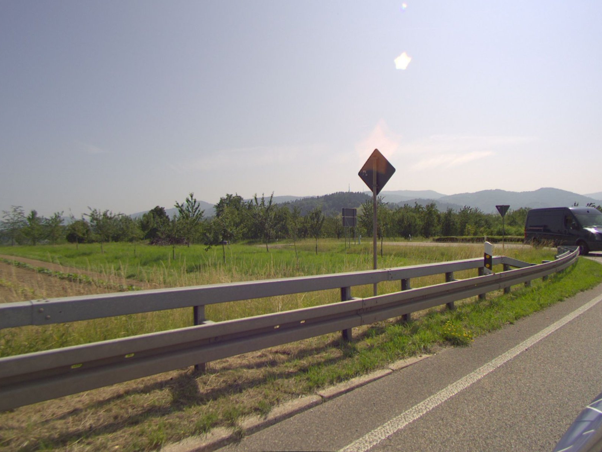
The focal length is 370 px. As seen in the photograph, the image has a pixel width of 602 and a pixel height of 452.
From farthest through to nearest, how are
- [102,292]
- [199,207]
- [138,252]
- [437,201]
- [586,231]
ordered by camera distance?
[437,201] → [199,207] → [138,252] → [586,231] → [102,292]

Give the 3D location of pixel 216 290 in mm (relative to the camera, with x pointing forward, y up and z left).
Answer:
(15140, -2492, 3444)

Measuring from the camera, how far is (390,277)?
17.3 metres

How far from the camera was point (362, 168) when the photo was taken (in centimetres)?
693

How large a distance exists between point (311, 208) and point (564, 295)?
2174 cm

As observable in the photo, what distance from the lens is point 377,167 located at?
22.0ft

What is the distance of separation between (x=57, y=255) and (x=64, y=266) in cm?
1027

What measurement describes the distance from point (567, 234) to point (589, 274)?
11.9 m

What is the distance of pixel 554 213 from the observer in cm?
2205

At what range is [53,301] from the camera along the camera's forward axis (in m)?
12.9

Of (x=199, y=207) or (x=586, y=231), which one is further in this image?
(x=199, y=207)

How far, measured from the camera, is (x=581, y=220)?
65.4 ft

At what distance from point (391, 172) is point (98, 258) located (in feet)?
93.7

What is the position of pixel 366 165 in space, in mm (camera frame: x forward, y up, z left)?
(6889, 1075, -1206)

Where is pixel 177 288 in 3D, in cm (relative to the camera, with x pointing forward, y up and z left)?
(1598, -258, 528)

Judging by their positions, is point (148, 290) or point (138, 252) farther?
point (138, 252)

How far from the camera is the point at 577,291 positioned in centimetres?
834

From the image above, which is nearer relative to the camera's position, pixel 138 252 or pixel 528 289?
pixel 528 289

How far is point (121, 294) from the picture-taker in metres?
14.0

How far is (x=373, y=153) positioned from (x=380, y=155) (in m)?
0.15

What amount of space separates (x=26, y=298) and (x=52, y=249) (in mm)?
27815

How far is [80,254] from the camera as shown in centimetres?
3296

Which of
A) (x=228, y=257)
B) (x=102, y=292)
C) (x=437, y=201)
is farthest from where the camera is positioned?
(x=437, y=201)
